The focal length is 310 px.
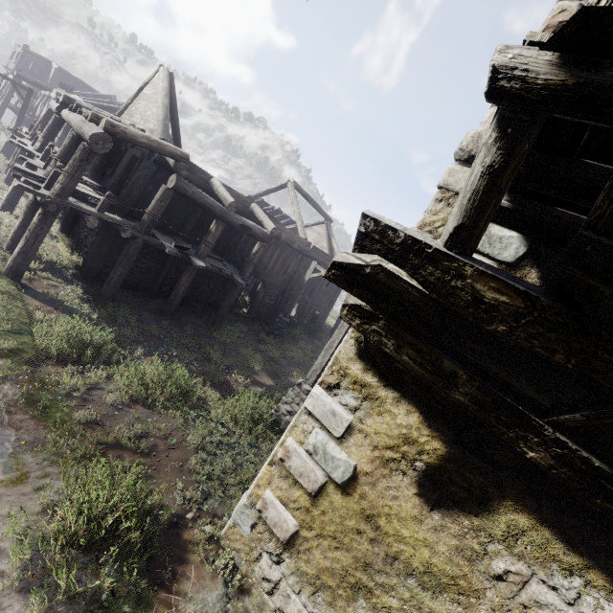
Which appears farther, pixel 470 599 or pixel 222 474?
pixel 222 474

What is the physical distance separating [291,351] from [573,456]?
14.5 meters

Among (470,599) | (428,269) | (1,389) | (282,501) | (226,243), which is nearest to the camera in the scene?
(428,269)

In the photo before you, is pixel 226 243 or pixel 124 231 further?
pixel 226 243

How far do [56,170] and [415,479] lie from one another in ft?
40.4

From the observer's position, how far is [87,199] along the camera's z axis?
1091 cm

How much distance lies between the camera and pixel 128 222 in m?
10.0

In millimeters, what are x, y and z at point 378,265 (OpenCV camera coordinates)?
(682, -384, 2891)

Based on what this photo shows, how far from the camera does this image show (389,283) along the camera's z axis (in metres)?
2.95

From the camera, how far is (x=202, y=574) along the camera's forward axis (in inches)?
170

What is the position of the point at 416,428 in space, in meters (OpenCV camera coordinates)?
(1.31, 1.46, 3.66)

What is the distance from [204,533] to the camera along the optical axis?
487 cm

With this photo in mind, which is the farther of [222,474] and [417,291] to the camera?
[222,474]

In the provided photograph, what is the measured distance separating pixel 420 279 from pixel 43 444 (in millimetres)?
6090

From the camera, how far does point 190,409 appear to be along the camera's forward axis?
7.93 metres

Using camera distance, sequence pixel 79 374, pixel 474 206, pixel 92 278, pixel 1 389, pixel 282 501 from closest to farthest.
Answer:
pixel 474 206 < pixel 282 501 < pixel 1 389 < pixel 79 374 < pixel 92 278

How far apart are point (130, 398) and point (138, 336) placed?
3.23 metres

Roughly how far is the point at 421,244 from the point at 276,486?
12.8 feet

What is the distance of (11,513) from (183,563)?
2.22m

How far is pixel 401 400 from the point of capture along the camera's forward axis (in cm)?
378

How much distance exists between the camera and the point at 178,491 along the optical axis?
5199 millimetres

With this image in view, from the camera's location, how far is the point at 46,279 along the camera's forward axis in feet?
33.4

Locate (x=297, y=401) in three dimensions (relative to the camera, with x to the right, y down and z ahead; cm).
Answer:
(-26, 274, 880)
